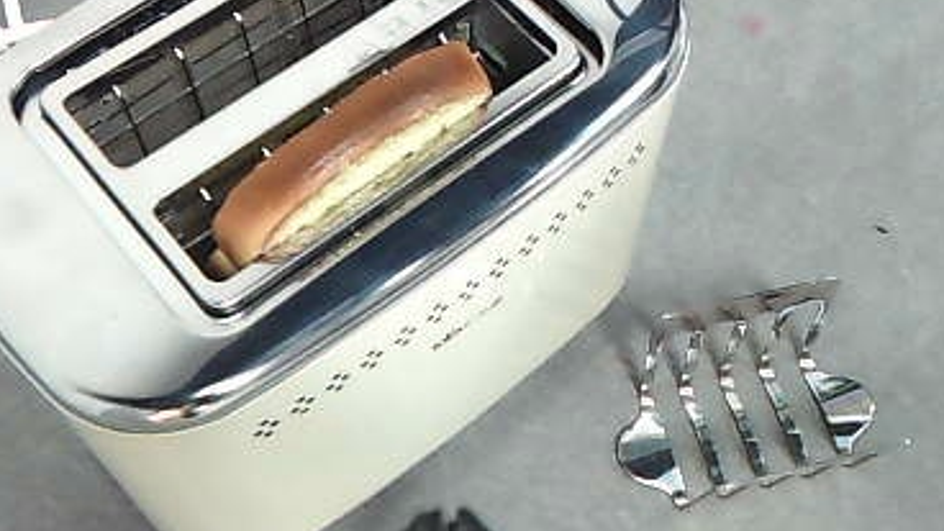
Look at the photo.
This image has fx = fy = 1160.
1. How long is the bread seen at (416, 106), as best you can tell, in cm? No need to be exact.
10 cm
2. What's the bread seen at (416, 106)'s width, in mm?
29 mm
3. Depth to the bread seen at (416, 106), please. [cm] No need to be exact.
36 cm
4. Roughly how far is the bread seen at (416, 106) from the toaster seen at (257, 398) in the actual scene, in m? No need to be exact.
0.10 m
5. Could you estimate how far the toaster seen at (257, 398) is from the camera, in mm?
342 mm
